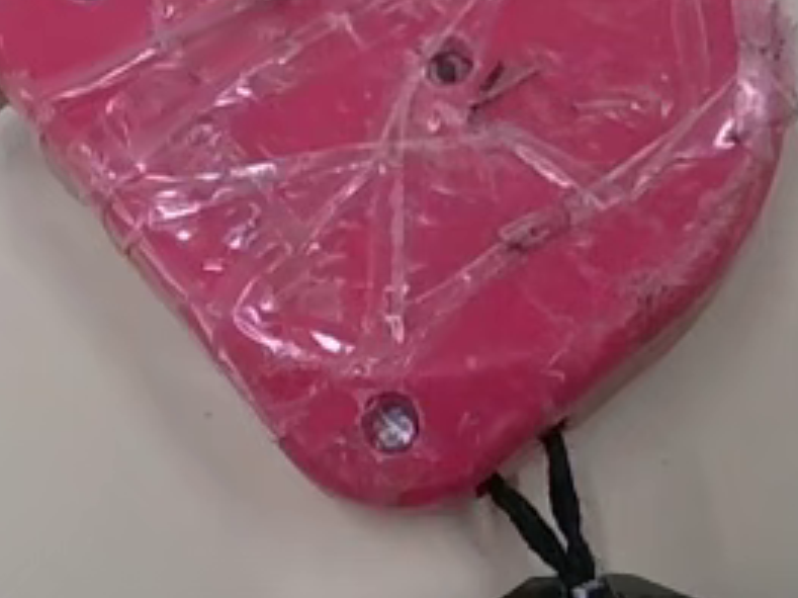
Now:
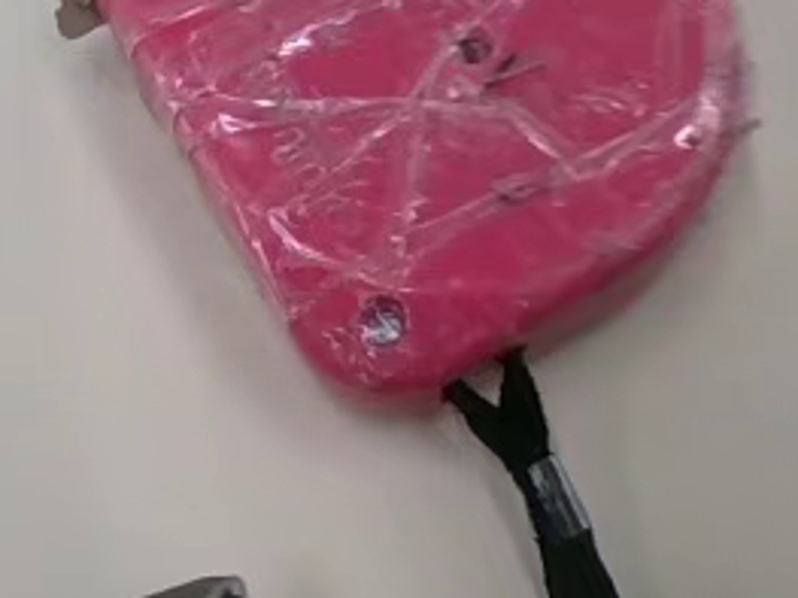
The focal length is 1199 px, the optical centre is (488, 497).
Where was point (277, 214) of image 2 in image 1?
[242, 311]
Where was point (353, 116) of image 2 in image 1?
[316, 175]
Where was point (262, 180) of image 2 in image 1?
[219, 273]
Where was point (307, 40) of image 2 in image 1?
[247, 90]
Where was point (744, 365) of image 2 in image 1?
out of view
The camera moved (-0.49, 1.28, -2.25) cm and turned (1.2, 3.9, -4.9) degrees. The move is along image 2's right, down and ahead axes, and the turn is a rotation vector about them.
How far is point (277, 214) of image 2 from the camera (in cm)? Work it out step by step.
In image 1: (242, 311)
Lens distortion: small
Corrected for the turn = (242, 311) rotated by (-1.2, -3.9, 4.9) degrees = (173, 310)
Shift in x = 173 - 277 = -104 px
Pixels from centre = 173 - 488 = -315 px
Depth = (focal length × move right - pixels from centre × move ahead) / shift = (1199 × (-0.49) - (-315) × (-2.25)) / (-104) = (-587.51 - 708.75) / (-104) = -1296.26 / (-104) = 12.5 cm
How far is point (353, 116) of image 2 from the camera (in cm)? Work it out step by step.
In image 1: (316, 175)
Lens distortion: small
Corrected for the turn = (316, 175) rotated by (-1.2, -3.9, 4.9) degrees = (260, 181)
Shift in x = 260 - 353 = -93 px
Pixels from centre = 260 - 488 = -228 px
Depth = (focal length × move right - pixels from centre × move ahead) / shift = (1199 × (-0.49) - (-228) × (-2.25)) / (-93) = (-587.51 - 513) / (-93) = -1100.51 / (-93) = 11.8 cm
